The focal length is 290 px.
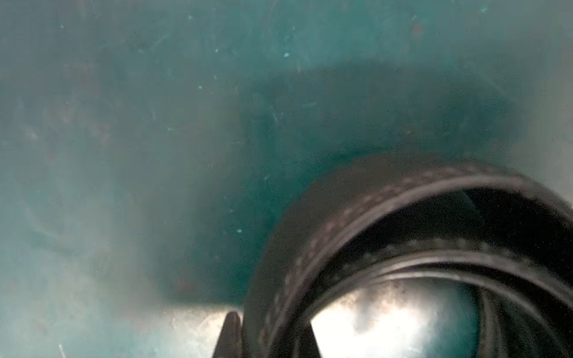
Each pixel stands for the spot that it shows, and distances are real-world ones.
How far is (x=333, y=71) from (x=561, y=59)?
6.7 centimetres

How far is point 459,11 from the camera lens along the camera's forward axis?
9.3 cm

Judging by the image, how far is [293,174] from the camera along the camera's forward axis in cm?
9.9

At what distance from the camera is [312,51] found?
0.092m

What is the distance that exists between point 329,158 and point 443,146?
0.118ft

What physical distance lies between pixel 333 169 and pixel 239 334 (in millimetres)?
54

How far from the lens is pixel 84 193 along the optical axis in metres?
0.095

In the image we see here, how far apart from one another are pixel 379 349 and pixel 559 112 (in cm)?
9.2

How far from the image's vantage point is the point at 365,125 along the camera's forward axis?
9.7 cm

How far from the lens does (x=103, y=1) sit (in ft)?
0.277

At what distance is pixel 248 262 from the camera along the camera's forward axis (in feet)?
0.339

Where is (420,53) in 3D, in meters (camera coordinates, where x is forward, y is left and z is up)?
(0.094, -0.040, 0.036)

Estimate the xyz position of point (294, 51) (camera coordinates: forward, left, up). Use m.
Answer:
(0.092, -0.002, 0.037)

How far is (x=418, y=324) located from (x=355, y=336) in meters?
0.022

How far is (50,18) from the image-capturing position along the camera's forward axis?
0.084 meters

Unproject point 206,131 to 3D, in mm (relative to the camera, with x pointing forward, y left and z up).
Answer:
(94, 27, 15)

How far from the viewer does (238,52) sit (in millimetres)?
90

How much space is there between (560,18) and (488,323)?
92 mm
